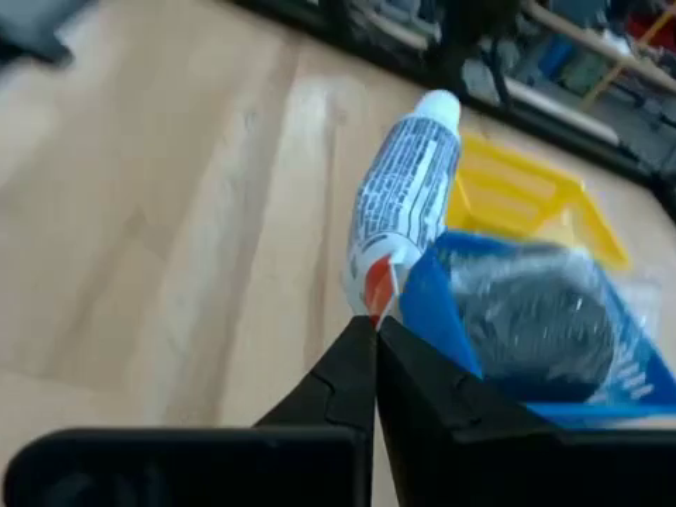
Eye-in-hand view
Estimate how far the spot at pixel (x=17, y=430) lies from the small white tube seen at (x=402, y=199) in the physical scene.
about 16.9 cm
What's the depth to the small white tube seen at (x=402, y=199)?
about 11.6 cm
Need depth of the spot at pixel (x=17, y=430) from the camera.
about 16.9 cm
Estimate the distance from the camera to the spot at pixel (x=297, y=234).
about 30.5 cm
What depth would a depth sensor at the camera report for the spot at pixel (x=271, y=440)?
about 3.4 cm
